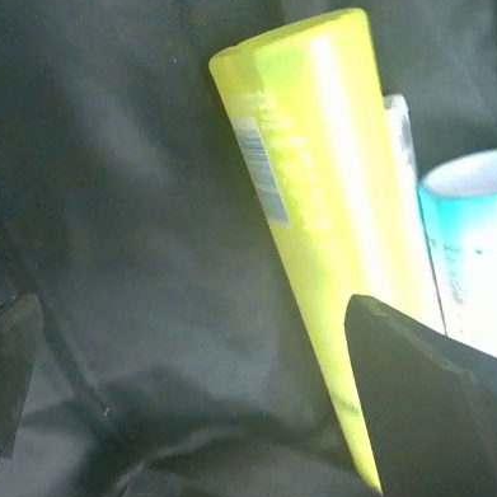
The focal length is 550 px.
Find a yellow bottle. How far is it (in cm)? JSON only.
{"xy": [298, 75], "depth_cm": 14.2}
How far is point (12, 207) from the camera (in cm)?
17.0
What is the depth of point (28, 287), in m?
0.18
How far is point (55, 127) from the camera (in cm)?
16.5
